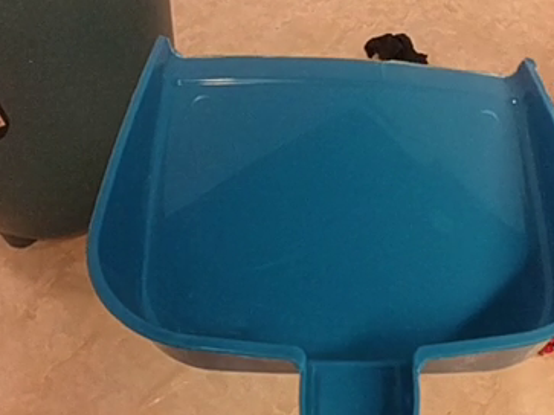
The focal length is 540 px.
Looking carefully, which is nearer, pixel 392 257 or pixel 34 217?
pixel 392 257

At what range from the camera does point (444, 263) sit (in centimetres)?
12.6

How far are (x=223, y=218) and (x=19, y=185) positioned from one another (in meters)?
0.243

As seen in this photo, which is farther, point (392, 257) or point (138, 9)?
point (138, 9)

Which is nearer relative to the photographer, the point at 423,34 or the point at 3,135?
the point at 3,135

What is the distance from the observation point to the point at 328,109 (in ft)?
0.497

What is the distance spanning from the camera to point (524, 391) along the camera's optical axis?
32.1 cm

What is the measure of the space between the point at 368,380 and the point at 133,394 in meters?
0.288

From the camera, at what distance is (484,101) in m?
0.151

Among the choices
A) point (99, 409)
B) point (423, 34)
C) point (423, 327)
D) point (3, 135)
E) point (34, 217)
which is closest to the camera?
point (423, 327)

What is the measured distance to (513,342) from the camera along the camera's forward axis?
0.088 metres

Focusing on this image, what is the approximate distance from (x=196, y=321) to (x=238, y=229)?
2.6 centimetres

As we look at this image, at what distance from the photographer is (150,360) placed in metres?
0.351

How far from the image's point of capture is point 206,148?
0.147 meters

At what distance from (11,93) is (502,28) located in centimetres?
52.8

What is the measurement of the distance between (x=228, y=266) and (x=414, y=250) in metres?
0.045

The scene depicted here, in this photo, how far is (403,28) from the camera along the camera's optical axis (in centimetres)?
56.7

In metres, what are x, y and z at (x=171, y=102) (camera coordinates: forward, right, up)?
(0.157, -0.032, 0.031)

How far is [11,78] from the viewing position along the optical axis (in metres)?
0.257

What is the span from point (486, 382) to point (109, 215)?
11.74 inches

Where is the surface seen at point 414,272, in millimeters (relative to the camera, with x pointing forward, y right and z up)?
(125, 33, -15)

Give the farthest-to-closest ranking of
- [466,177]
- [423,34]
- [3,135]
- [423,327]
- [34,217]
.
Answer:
[423,34]
[34,217]
[3,135]
[466,177]
[423,327]

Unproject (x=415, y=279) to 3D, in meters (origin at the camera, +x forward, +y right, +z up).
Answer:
(0.124, 0.033, -0.017)
